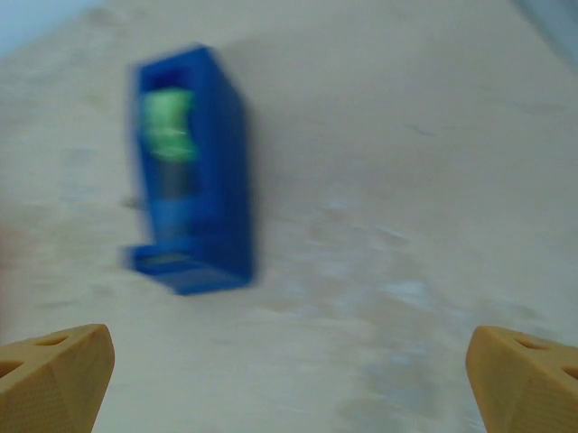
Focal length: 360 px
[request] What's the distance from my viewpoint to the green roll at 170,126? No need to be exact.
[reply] 20 cm
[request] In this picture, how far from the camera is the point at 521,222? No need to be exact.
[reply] 21 cm
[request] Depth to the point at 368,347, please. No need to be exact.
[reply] 21 cm
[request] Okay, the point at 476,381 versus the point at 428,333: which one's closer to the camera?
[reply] the point at 476,381
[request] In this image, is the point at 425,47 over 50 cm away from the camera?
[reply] no
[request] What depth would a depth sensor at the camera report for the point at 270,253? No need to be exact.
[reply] 24 cm
